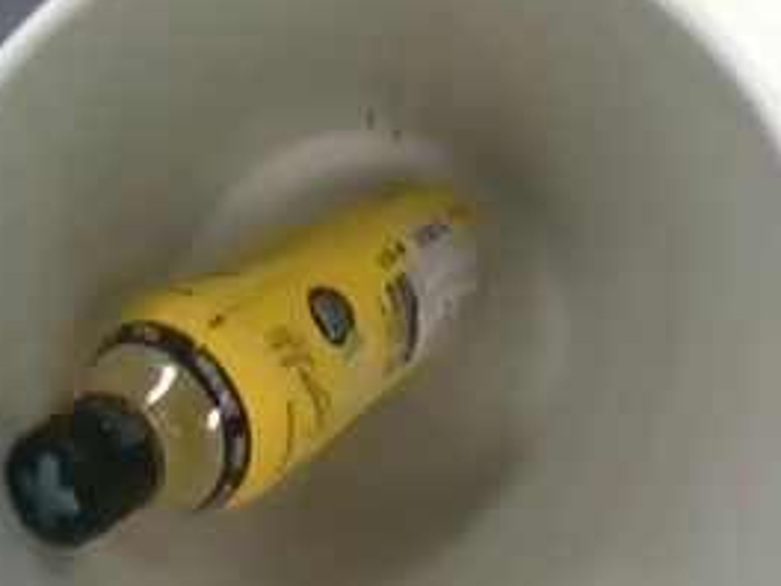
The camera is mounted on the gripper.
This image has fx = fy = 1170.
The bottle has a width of 57 millimeters.
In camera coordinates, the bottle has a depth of 299 millimeters.
